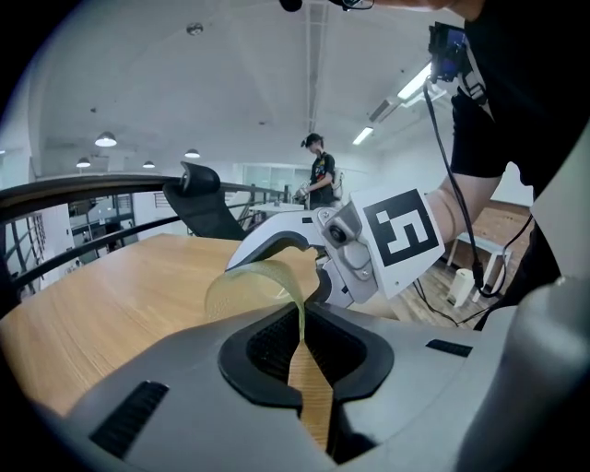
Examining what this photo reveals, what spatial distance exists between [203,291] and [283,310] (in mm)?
215

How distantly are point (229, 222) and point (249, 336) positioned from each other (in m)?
0.925

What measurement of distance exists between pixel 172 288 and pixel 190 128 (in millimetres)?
5620

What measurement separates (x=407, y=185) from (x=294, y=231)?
0.367 feet

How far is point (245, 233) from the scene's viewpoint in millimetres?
1006

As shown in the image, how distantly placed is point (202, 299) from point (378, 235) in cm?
27.4

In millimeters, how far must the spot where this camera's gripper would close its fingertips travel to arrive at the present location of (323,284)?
31

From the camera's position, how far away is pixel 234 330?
0.209 feet

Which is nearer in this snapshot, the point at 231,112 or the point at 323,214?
the point at 323,214

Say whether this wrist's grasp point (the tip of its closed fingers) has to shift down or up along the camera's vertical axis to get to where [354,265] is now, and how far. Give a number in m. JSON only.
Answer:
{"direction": "up", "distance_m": 0.027}

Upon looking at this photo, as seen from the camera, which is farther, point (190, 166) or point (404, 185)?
point (190, 166)

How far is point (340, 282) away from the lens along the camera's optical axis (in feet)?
0.418

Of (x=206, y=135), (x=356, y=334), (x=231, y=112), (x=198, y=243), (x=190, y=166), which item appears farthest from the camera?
(x=206, y=135)

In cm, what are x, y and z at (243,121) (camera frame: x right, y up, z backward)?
(-172.3, 359.6, -351.8)

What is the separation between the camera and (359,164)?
474.4cm

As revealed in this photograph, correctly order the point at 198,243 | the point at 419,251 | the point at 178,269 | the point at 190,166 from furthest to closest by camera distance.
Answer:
1. the point at 190,166
2. the point at 198,243
3. the point at 178,269
4. the point at 419,251

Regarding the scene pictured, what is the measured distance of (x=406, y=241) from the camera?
0.312ft

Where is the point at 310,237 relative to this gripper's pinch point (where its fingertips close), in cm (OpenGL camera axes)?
(0.4, 5.1, -2.8)

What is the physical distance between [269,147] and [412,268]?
5.564 metres

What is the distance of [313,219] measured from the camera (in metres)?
0.140

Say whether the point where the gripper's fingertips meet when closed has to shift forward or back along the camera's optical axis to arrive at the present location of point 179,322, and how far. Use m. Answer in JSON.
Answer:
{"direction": "forward", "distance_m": 0.036}

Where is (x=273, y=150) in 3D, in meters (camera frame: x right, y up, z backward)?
(-0.912, 3.075, -4.600)

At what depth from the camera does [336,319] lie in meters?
0.075

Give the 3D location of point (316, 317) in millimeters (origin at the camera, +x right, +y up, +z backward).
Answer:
(12, -56, -86)

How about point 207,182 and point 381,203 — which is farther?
point 207,182

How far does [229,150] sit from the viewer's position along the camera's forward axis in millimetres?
4173

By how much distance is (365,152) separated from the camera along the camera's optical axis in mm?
4537
